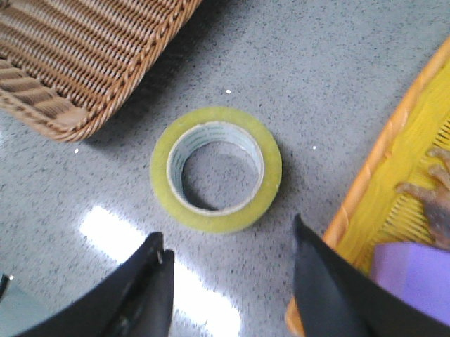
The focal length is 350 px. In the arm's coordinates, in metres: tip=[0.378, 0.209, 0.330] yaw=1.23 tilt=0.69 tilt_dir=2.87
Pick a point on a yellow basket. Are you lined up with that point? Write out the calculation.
Yellow basket: pixel (418, 126)
Spot straight below the gripper: (243, 269)
Offset right in the picture ≈ 0.150 m
Offset up in the picture ≈ 0.112 m
Picture right, in the arm's axes = (cos(yaw), sin(yaw)) = (cos(1.23), sin(1.23)) = (0.334, 0.942)
Picture up, in the arm's axes = (-sin(yaw), cos(yaw)) = (-0.942, 0.334)
Move = offset right · picture right + offset up · picture up = 0.150 · (0.334, 0.942) + 0.112 · (-0.942, 0.334) = (-0.055, 0.179) m
Target = tip + move = (0.378, 0.209) + (-0.055, 0.179) = (0.323, 0.388) m
Distance to move = √((-0.055)² + 0.179²) = 0.187 m
Lined up (within 0.02 m)? 0.187 ≥ 0.02, so no
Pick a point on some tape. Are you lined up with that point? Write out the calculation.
Tape: pixel (205, 126)
Spot straight below the gripper: (243, 269)
Offset right in the picture ≈ -0.028 m
Offset up in the picture ≈ 0.118 m
Picture right, in the arm's axes = (cos(yaw), sin(yaw)) = (cos(1.23), sin(1.23)) = (0.334, 0.942)
Picture up, in the arm's axes = (-sin(yaw), cos(yaw)) = (-0.942, 0.334)
Move = offset right · picture right + offset up · picture up = -0.028 · (0.334, 0.942) + 0.118 · (-0.942, 0.334) = (-0.121, 0.013) m
Target = tip + move = (0.378, 0.209) + (-0.121, 0.013) = (0.257, 0.222) m
Distance to move = √((-0.121)² + 0.013²) = 0.122 m
Lined up (within 0.02 m)? 0.122 ≥ 0.02, so no
